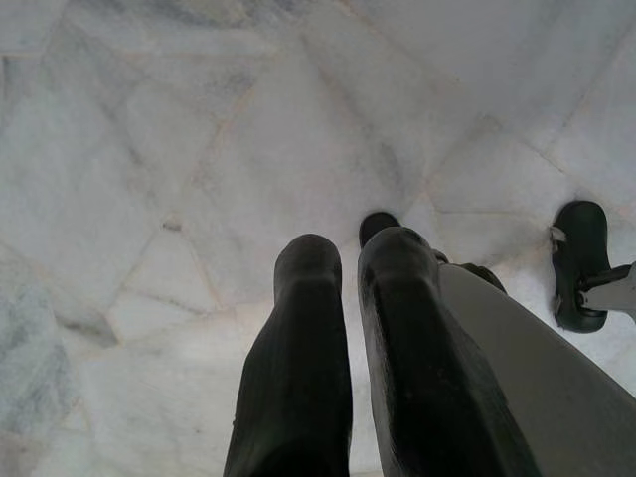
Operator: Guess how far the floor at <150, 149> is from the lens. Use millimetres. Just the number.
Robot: 619
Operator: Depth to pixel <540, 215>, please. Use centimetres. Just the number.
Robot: 56.9
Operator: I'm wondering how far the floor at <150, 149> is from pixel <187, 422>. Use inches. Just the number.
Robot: 17.8
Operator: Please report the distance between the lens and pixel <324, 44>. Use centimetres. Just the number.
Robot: 57.2
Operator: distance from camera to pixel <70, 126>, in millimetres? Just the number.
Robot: 632
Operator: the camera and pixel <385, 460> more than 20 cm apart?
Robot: no
